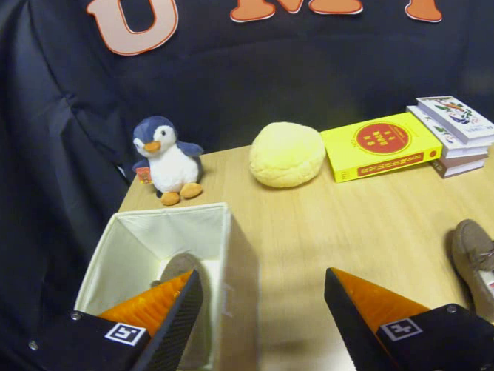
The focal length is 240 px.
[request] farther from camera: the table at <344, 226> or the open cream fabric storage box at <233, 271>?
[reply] the table
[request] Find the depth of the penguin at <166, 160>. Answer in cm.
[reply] 52.8 cm
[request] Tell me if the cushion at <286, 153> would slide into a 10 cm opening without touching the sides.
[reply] no
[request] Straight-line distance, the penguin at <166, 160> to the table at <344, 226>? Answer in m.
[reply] 0.416 m
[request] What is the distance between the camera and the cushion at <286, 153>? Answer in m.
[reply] 0.478 m
